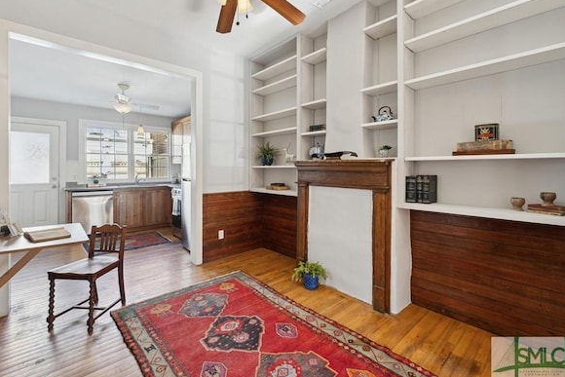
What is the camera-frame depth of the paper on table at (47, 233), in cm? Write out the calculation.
Opposite edges: (26, 237), (69, 231)
Real size across the view ≈ 33.0 cm
Size in the image = √((69 − 26)² + (237 − 231)²) = 43 px
Focal length ≈ 260 px
Depth = focal length × real size ÷ size in the image = 260 × 33.0 ÷ 43 = 199.5 cm
